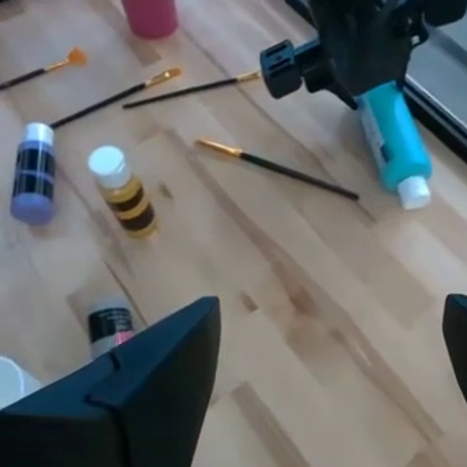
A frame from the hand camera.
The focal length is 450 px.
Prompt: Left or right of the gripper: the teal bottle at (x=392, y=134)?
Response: right

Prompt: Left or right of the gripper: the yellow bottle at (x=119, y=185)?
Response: left

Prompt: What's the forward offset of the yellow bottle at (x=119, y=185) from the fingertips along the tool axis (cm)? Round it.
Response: 25 cm

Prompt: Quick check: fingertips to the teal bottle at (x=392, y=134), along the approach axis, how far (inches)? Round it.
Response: 14 in

